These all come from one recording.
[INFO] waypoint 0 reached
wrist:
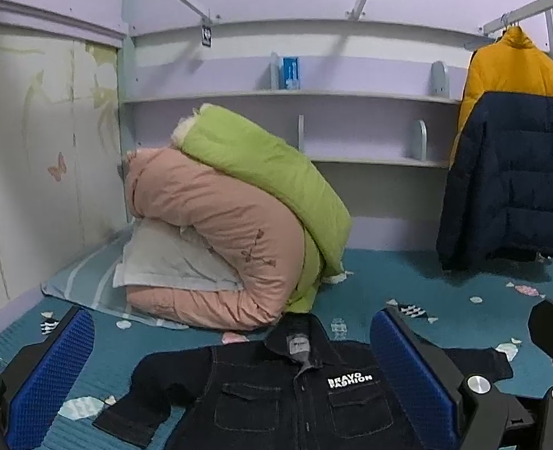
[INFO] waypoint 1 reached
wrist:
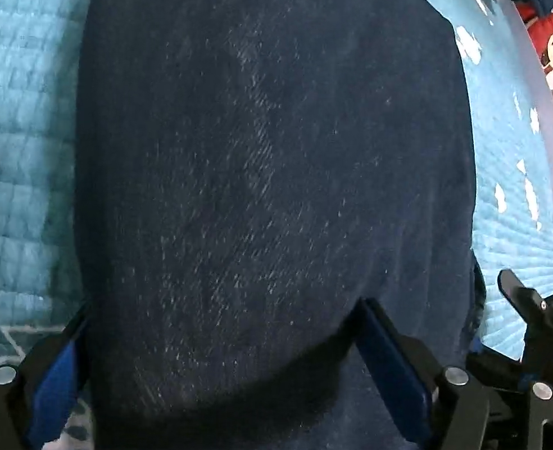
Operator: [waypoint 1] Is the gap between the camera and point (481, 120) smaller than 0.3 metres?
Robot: no
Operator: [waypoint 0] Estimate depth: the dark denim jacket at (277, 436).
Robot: I'd say 0.544 metres.
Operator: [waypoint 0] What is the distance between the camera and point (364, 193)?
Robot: It's roughly 1.355 metres from the lens.
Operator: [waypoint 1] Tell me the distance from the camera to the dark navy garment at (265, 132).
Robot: The depth is 0.104 metres.
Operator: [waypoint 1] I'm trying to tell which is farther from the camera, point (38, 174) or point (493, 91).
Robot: It's point (493, 91).
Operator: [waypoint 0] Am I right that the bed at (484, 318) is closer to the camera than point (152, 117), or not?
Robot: yes
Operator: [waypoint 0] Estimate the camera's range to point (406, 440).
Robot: Estimated at 0.512 metres.
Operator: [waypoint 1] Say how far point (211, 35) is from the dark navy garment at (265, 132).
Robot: Looks like 0.036 metres.
